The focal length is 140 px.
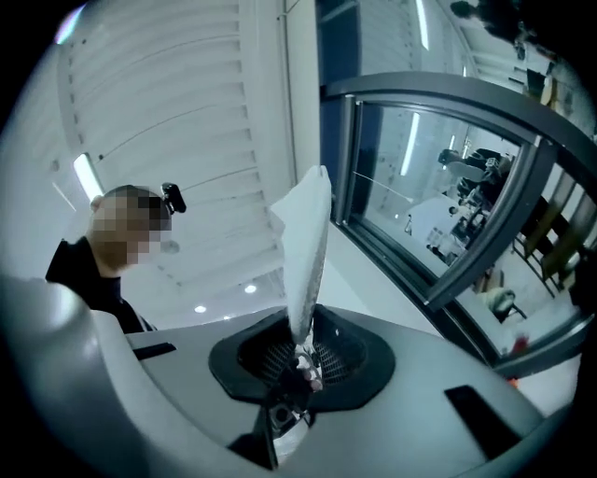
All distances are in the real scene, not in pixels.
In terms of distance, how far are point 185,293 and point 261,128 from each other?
2.676m

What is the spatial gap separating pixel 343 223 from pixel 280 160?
883 mm

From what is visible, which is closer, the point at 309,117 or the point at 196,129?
the point at 309,117

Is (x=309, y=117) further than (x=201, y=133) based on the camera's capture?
No

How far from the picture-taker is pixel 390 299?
65.2cm

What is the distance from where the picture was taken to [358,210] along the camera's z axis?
100.2 cm

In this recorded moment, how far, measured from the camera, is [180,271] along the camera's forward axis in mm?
1810

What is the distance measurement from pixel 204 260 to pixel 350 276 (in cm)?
213.2

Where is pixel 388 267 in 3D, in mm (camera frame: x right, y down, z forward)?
(516, 182, 760)

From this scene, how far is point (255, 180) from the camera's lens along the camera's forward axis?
1614mm

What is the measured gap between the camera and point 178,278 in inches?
73.31

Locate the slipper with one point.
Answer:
(306, 246)

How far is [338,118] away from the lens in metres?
0.693

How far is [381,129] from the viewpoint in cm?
61.3

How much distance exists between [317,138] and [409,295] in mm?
1125

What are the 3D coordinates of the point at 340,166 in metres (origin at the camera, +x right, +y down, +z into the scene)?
(0.248, -0.464, 0.857)

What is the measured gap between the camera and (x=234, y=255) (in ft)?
7.060

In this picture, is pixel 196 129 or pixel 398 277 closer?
pixel 398 277
